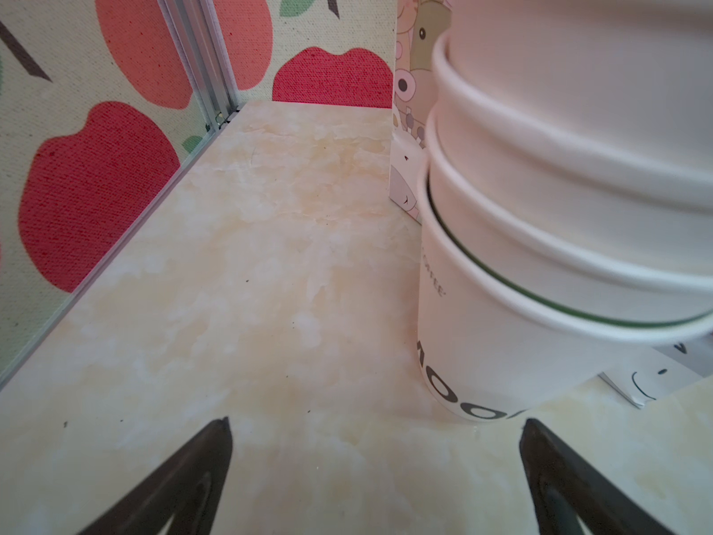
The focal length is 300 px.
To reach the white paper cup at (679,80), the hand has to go right.
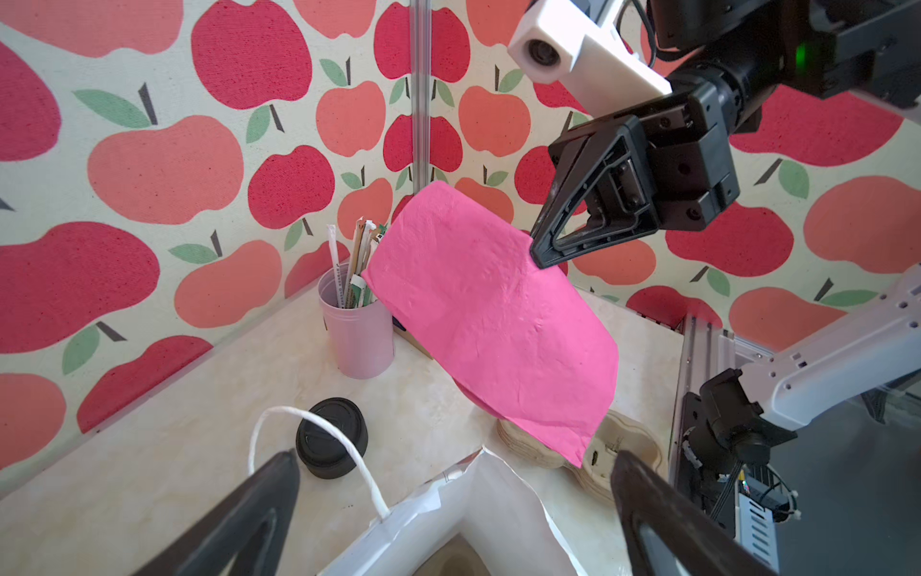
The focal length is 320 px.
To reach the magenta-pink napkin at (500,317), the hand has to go right.
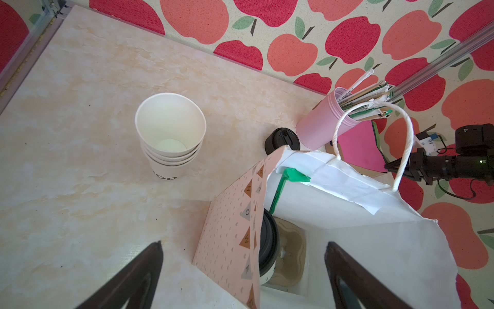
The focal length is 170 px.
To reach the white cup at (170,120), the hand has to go left.
